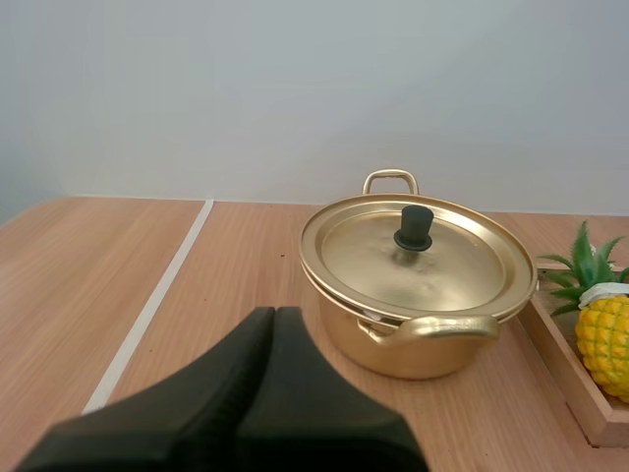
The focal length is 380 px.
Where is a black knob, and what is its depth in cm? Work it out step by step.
Location: (413, 226)
Edges: (411, 251), (416, 206)
Apparent size = √((416 - 411)² + (251 - 206)²) = 45 px
True size ≈ 3.3 cm
Distance = focal length · true size / apparent size = 380 · 3.3 / 45 = 27.9 cm
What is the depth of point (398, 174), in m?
0.366
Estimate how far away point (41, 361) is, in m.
0.274
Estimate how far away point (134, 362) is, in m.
0.276
